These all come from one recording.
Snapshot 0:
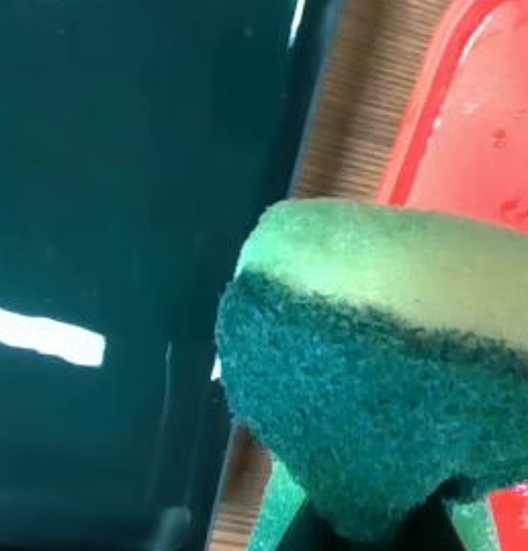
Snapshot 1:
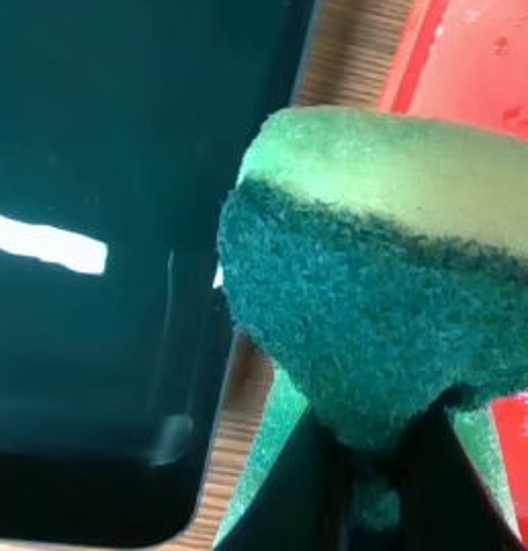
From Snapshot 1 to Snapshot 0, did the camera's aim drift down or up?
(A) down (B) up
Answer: B
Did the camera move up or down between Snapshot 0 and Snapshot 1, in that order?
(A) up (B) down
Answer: B
